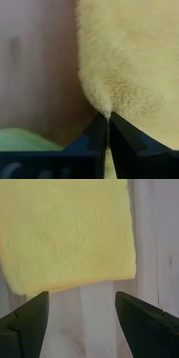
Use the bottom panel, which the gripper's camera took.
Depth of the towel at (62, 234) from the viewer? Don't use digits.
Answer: Seven inches.
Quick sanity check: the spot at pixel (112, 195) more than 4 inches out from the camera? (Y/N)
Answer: Y.
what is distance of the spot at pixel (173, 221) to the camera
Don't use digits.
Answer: Nine inches.
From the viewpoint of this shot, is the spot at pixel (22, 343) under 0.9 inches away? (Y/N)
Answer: N.
